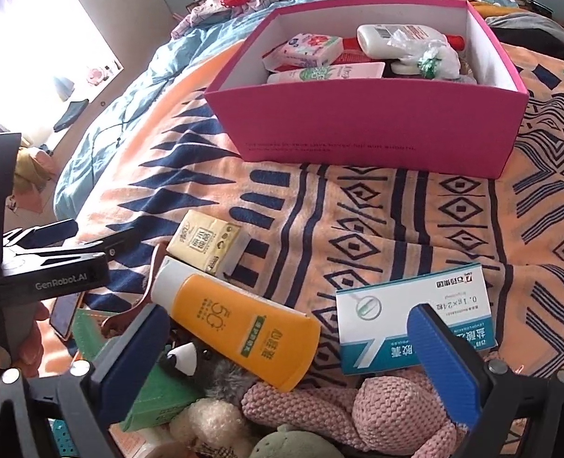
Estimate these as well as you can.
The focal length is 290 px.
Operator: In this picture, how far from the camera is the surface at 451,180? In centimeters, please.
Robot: 23.9 centimeters
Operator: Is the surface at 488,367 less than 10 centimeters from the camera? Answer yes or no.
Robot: yes
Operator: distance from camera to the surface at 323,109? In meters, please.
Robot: 0.228 meters
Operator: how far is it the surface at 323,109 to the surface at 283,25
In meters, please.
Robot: 0.259 meters
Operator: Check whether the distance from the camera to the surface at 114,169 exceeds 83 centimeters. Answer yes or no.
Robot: no
